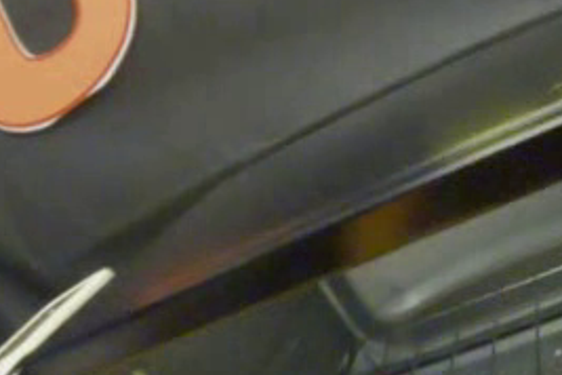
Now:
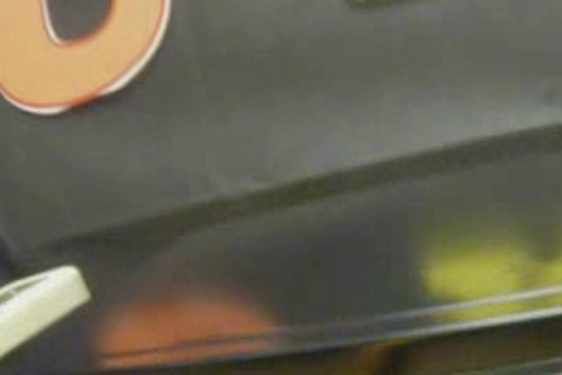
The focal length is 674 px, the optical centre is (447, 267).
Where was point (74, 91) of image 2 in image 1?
[62, 99]
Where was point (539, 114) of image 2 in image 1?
[530, 7]
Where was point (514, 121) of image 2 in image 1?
[506, 18]
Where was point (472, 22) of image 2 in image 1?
out of view
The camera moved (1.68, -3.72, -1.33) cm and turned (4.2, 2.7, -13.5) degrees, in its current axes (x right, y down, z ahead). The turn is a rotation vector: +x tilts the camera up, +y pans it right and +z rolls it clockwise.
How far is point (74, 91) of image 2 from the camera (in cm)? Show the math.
In image 1: (62, 99)
Lens distortion: too large to triangulate
Estimated depth ≈ 60.9 cm
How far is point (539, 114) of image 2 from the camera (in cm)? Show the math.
In image 1: (530, 7)
Lens distortion: too large to triangulate
Estimated depth ≈ 57.8 cm
